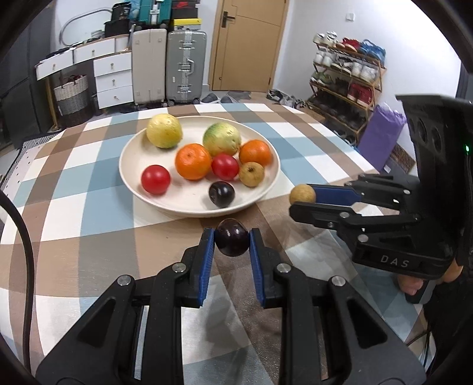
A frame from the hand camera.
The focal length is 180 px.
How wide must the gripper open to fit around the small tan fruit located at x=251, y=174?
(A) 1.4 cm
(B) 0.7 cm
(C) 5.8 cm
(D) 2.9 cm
(D)
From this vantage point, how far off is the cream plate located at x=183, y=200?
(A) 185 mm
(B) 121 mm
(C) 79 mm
(A)
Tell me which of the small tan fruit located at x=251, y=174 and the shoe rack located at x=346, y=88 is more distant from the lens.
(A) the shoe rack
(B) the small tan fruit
(A)
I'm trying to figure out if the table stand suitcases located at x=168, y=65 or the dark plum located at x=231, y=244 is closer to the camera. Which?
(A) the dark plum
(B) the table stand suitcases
(A)
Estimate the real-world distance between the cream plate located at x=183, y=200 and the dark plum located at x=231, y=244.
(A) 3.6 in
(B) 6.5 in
(A)
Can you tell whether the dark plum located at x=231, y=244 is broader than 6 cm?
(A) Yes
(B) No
(B)
